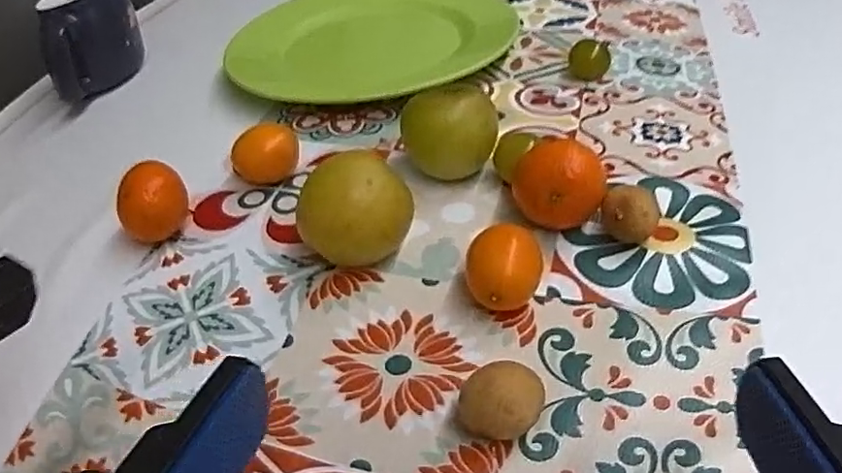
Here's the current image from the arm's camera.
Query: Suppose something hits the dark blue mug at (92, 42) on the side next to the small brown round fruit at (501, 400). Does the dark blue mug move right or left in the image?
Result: Left.
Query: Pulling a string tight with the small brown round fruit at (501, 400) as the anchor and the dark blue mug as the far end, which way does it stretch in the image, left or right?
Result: Left.
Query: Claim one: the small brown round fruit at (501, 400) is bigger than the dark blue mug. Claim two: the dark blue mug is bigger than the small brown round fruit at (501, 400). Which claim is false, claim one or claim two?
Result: Claim one.
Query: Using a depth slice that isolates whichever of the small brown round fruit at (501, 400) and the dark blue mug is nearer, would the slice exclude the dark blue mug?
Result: Yes.
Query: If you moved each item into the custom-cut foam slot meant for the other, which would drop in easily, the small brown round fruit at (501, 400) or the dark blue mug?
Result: The small brown round fruit.
